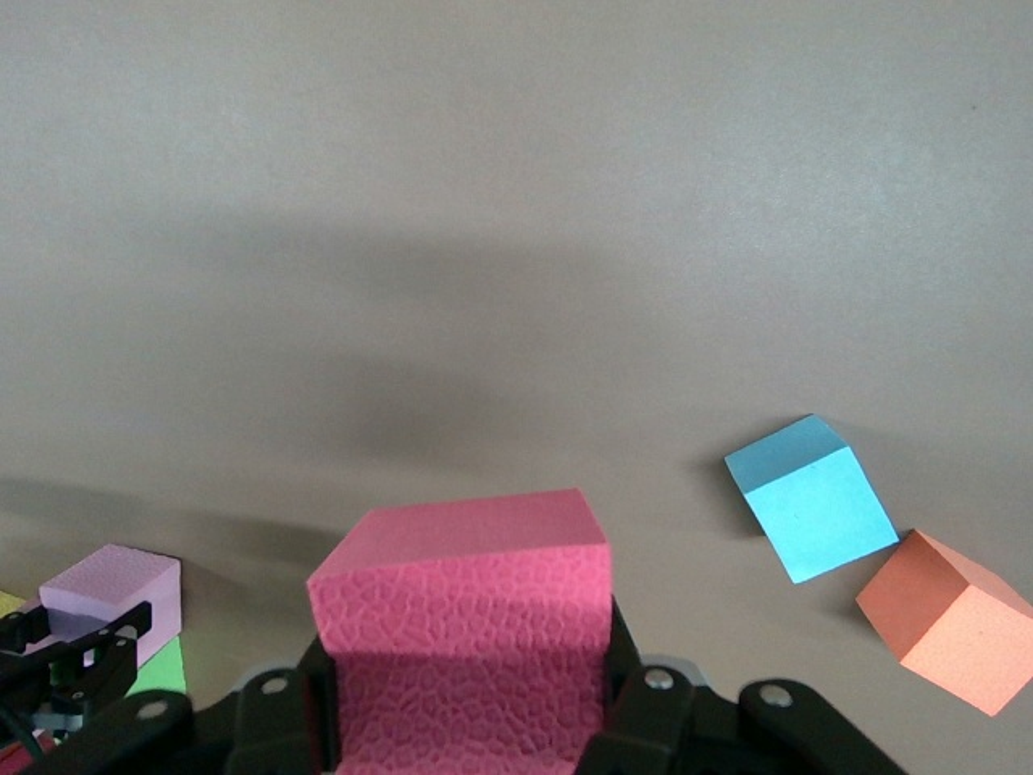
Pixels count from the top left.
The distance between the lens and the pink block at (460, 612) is 12 cm.
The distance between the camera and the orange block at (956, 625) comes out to 33 cm.
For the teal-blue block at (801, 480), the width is 6 cm.
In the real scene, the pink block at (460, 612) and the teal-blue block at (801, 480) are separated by 25 cm, point to point.
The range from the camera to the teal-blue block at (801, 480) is 32 cm.
